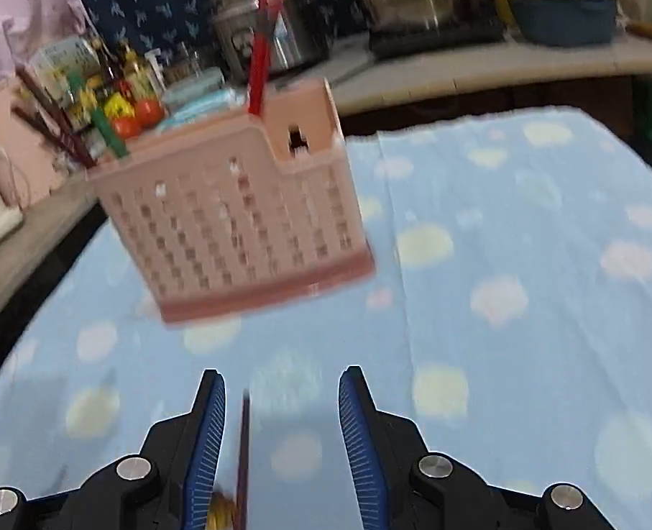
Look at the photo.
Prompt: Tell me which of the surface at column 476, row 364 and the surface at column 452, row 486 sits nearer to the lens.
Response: The surface at column 452, row 486.

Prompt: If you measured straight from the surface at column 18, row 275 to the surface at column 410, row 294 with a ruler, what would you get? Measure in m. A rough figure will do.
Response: I get 0.47 metres.

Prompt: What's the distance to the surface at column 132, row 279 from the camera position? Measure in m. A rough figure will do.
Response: Roughly 0.43 metres from the viewpoint.

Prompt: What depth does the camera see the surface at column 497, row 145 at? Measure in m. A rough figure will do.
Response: Estimated at 0.47 metres.

